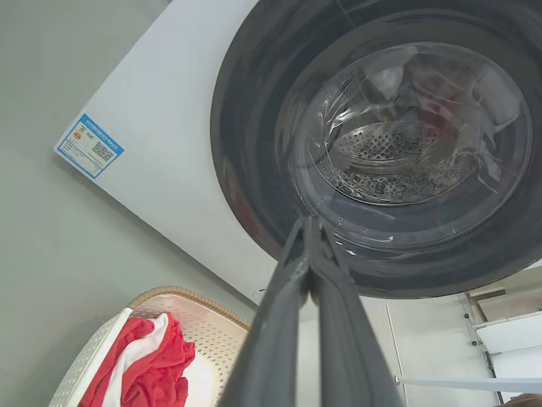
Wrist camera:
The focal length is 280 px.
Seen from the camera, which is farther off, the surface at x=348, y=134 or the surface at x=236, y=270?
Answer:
The surface at x=236, y=270.
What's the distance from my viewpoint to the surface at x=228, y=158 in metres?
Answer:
0.346 m.
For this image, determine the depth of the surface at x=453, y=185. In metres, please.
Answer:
0.371 m.
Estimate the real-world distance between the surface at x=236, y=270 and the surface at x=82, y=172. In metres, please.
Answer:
0.312 m.
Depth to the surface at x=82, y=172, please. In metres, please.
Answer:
0.476 m.
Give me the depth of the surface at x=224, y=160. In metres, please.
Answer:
0.349 m.
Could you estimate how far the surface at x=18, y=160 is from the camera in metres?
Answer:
0.442 m.
